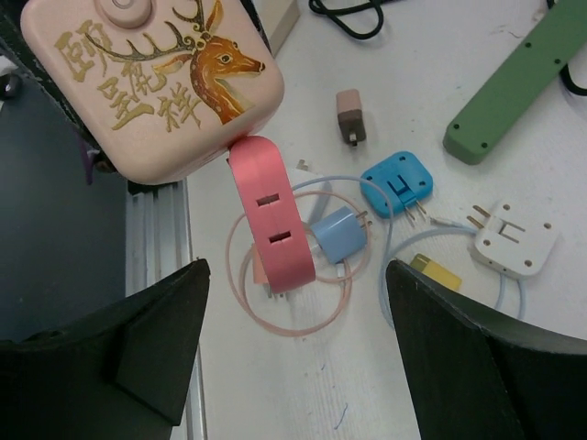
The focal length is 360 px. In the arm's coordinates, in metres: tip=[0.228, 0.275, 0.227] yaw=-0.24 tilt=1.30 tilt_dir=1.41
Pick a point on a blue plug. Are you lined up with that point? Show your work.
Blue plug: at (341, 237)
Spot straight below the gripper: (297, 269)
Error right in the picture ≈ -0.011 m, ignoring height (the point only appears right of the landing spot because of the viewpoint)
Error up in the picture ≈ 0.083 m
Picture right, in the arm's axes = (cos(yaw), sin(yaw)) = (cos(-0.24), sin(-0.24)) = (0.971, -0.238)
Picture up, in the arm's axes = (-sin(yaw), cos(yaw)) = (0.238, 0.971)
Move = error right · picture right + error up · picture up = -0.011 · (0.971, -0.238) + 0.083 · (0.238, 0.971) = (0.009, 0.083) m
New position = tip + move = (0.228, 0.275) + (0.009, 0.083) = (0.237, 0.358) m
Distance to move = √(0.009² + 0.083²) = 0.083 m
Lined up (within 0.02 m)? 0.083 ≥ 0.02, so no
